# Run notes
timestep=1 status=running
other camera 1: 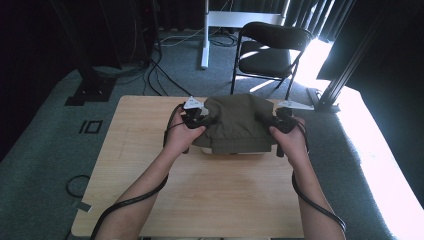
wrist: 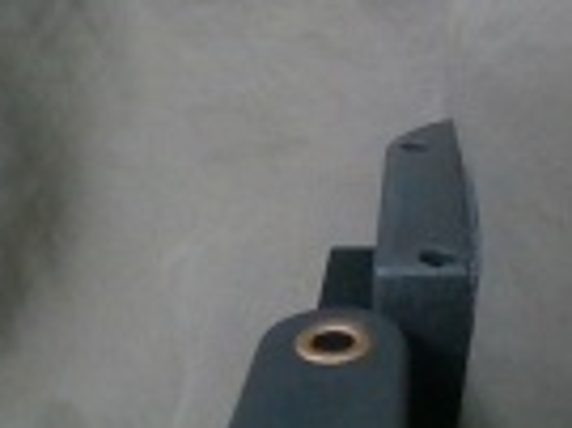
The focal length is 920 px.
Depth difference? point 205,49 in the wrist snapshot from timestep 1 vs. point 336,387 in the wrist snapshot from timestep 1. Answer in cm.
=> 11.1 centimetres
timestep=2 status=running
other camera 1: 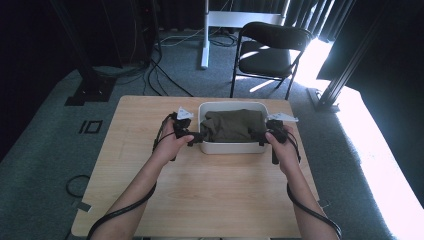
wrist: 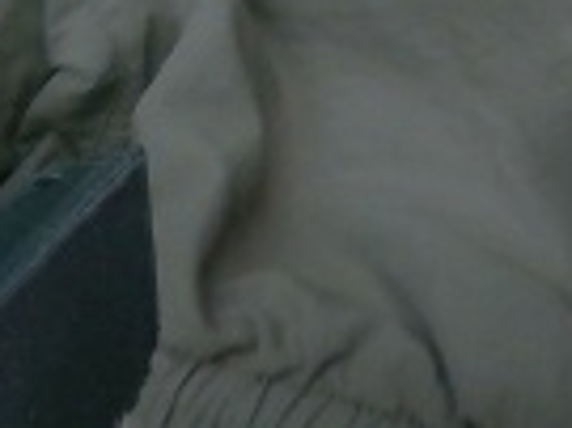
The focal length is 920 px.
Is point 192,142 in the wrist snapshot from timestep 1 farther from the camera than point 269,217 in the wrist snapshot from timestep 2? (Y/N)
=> N
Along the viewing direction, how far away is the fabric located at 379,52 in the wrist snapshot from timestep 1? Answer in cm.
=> 16.1 centimetres
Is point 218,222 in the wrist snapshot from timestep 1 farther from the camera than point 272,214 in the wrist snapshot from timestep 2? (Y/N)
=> N
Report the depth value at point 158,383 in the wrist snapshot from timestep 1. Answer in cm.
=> 15.4 centimetres
